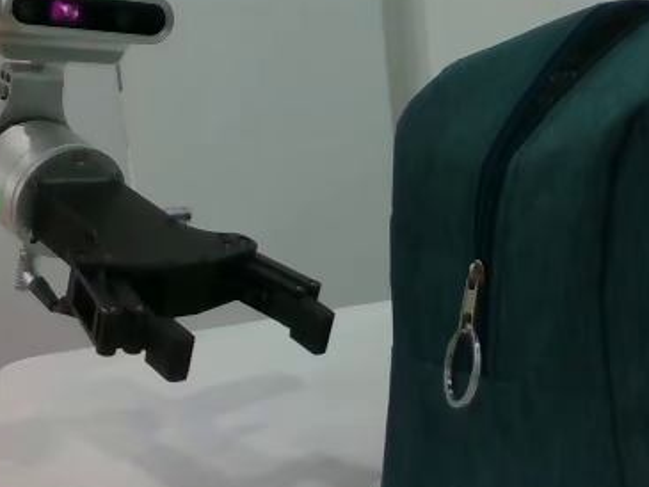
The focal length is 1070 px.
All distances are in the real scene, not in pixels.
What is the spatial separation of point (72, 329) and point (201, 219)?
0.220 metres

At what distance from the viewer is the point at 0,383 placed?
2.348 feet

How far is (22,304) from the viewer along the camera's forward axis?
1.405m

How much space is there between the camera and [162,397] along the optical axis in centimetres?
67.3

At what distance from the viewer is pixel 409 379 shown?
44.7 centimetres

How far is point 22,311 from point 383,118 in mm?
524

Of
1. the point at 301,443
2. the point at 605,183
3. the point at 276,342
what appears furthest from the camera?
the point at 276,342

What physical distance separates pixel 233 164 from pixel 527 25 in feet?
1.557

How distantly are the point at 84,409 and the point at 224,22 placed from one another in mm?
772

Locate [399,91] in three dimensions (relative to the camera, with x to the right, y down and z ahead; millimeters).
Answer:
(93, -190, 1335)

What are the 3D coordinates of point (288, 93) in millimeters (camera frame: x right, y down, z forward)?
(-45, -189, 1343)

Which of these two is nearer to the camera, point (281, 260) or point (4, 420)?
point (4, 420)

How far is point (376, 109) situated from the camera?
1.335 metres

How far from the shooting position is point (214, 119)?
53.66 inches

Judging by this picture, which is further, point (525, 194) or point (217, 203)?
point (217, 203)

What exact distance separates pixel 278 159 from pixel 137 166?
0.181 meters

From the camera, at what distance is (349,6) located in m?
1.309

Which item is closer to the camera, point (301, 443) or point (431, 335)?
point (431, 335)

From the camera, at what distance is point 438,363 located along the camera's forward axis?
429 mm

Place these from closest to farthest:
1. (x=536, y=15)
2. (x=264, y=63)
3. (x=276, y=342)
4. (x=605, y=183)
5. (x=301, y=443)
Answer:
(x=605, y=183)
(x=301, y=443)
(x=276, y=342)
(x=536, y=15)
(x=264, y=63)

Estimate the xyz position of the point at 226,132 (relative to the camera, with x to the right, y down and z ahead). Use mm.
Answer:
(-124, -141, 1365)

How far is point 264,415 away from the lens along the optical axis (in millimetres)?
634

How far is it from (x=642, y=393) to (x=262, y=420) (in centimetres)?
29.1
